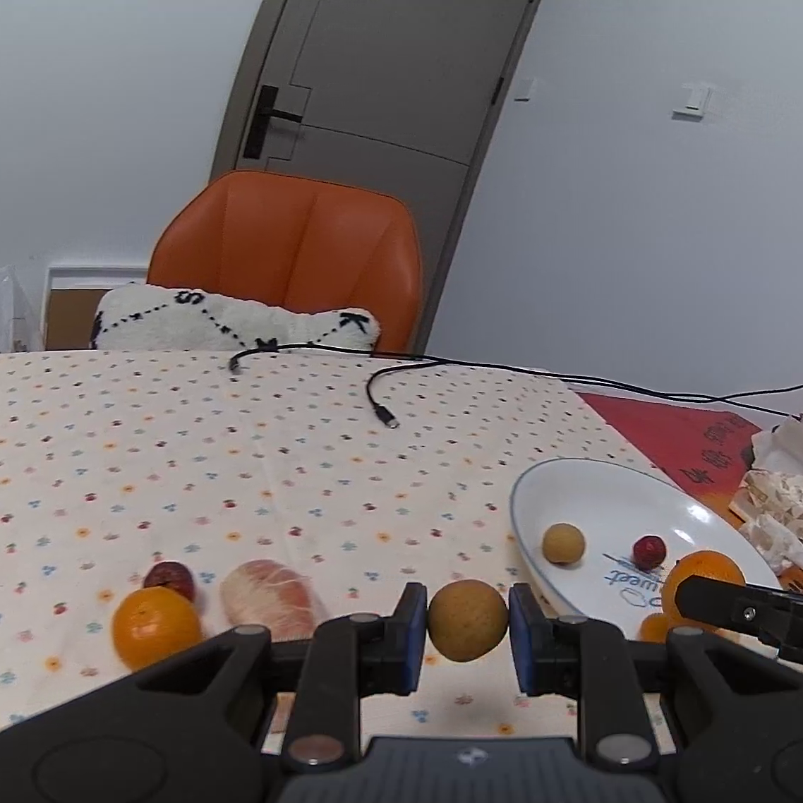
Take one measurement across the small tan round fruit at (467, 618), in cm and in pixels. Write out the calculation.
Real size: about 2.3 cm
Endpoints: (467, 580), (467, 661)
Apparent size = 661 - 580 = 81 px
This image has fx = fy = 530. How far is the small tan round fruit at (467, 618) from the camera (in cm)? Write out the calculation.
Depth = focal length * real size / apparent size = 530 * 2.3 / 81 = 15.0 cm
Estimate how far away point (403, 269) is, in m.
0.803
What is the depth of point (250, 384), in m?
0.418
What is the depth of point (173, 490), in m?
0.278
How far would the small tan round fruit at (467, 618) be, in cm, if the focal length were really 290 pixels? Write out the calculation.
Depth = focal length * real size / apparent size = 290 * 2.3 / 81 = 8.2 cm
